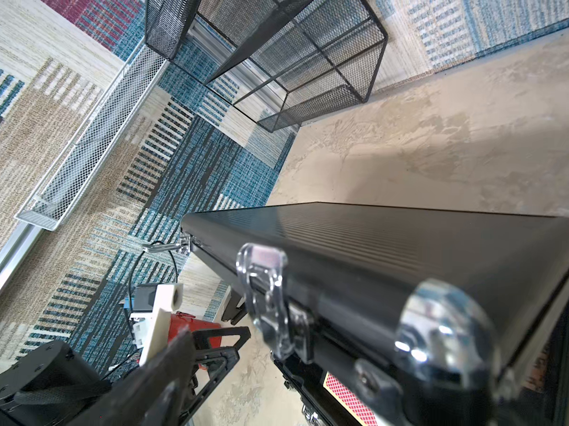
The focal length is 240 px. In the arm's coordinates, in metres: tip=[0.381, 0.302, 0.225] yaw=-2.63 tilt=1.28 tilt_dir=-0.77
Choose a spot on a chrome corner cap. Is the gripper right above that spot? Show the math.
Chrome corner cap: at (447, 347)
Spot straight below the gripper: (313, 347)
Offset right in the image ≈ 0.049 m
Offset up in the image ≈ -0.007 m
Image right, in the arm's axes = (cos(yaw), sin(yaw)) = (cos(-2.63), sin(-2.63)) = (-0.872, -0.490)
Image up, in the arm's axes = (-sin(yaw), cos(yaw)) = (0.490, -0.872)
Move = offset right * image right + offset up * image up = 0.049 * (-0.872, -0.490) + (-0.007) * (0.490, -0.872) = (-0.046, -0.018) m
New position = tip + move = (0.381, 0.302) + (-0.046, -0.018) = (0.335, 0.284) m
Length of the move = sqrt((-0.046)^2 + (-0.018)^2) = 0.049 m
Lined up (within 0.02 m)? 0.049 >= 0.02, so no
